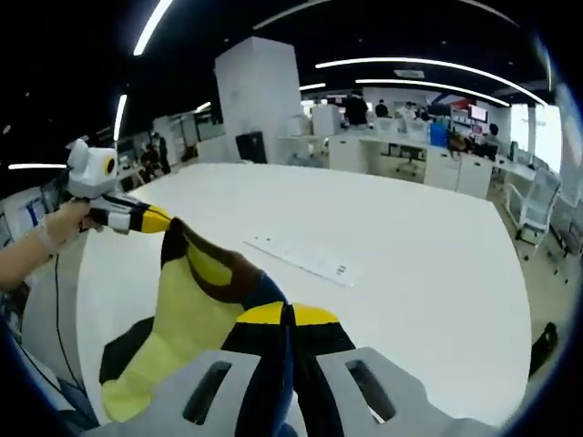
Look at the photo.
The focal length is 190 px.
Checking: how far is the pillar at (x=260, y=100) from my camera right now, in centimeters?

247.2

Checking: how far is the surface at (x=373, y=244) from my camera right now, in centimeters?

40.8

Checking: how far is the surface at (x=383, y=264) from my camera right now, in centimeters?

35.0

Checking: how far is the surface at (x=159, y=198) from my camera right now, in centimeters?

96.7

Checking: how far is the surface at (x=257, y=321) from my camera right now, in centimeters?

8.6

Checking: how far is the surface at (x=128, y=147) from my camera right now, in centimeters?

421.1

